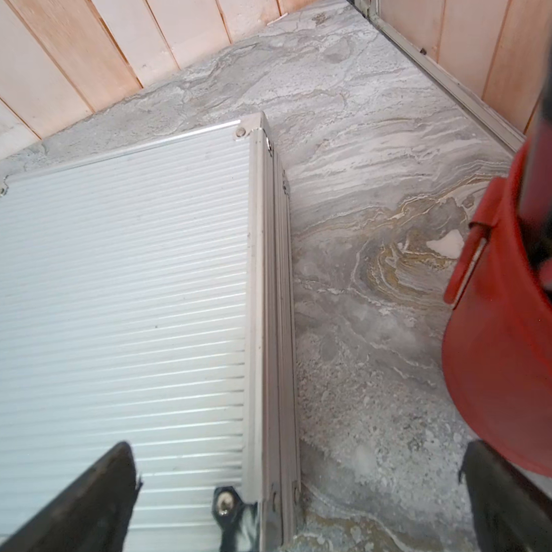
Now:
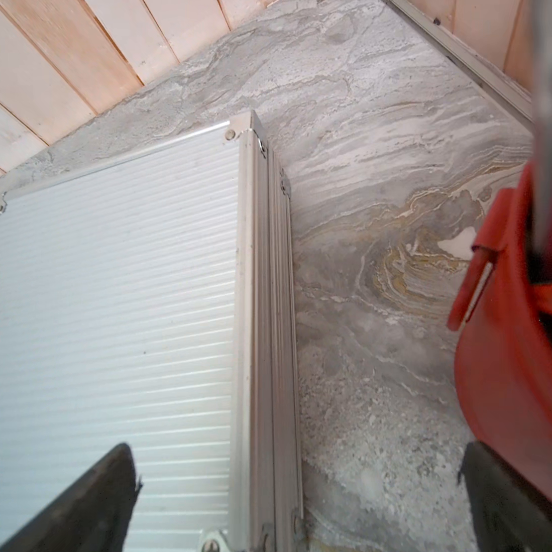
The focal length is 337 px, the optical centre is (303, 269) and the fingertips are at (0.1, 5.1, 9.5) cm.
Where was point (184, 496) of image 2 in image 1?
[197, 456]
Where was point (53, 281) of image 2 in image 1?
[59, 261]
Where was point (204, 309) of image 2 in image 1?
[216, 287]
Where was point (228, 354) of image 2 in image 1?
[241, 327]
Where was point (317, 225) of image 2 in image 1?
[315, 224]
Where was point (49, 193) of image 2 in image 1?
[55, 178]
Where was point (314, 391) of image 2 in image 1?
[311, 375]
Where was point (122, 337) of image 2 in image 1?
[134, 312]
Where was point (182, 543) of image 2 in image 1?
[195, 498]
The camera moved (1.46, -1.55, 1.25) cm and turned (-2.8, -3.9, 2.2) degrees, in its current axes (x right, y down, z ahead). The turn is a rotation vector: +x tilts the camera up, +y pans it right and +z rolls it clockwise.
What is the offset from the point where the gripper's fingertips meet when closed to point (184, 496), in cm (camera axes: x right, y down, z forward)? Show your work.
Match in image 1: (197, 456)
Lens distortion: small
With the camera's turn undone = (197, 456) rotated by (2.8, 3.9, -2.2) degrees = (231, 435)
Parallax in y = 435 − 496 = -61 px
Pixels from centre = 435 − 269 = 166 px
Depth = (focal length × move down − pixels from centre × move ahead) ÷ parallax = (337 × (-1.55) − 166 × 1.25) ÷ (-61) = (-522.35 − 207.5) ÷ (-61) = -729.85 ÷ (-61) = 12.0 cm
Right of the camera ≈ -4.2 cm
Down from the camera ≈ 7.5 cm
Offset = (right, down, depth) − fingertips = (-4.2, 7.5, 12.0) − (0.1, 5.1, 9.5) = (-4.3, 2.4, 2.5) cm
Would the fingertips close on that exact spot? no
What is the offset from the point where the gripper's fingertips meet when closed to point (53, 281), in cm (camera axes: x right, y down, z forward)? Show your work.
Match in image 1: (59, 261)
Lens distortion: small
With the camera's turn undone = (59, 261) rotated by (2.8, 3.9, -2.2) degrees = (92, 254)
Parallax in x = 92 − 53 = 39 px
Pixels from centre = 92 − 303 = -211 px
Depth = (focal length × move right − pixels from centre × move ahead) ÷ parallax = (337 × 1.46 − (-211) × 1.25) ÷ 39 = (492.02 − (-263.75)) ÷ 39 = 755.77 ÷ 39 = 19.4 cm
Right of the camera = (x − centre x) × depth ÷ focal length = (53 − 303) × 19.4 ÷ 337 = -14.4 cm
Down from the camera = (y − centre y) × depth ÷ focal length = (281 − 269) × 19.4 ÷ 337 = 0.7 cm
Offset = (right, down, depth) − fingertips = (-14.4, 0.7, 19.4) − (0.1, 5.1, 9.5) = (-14.5, -4.4, 9.9) cm
Would the fingertips close on that exact spot? no
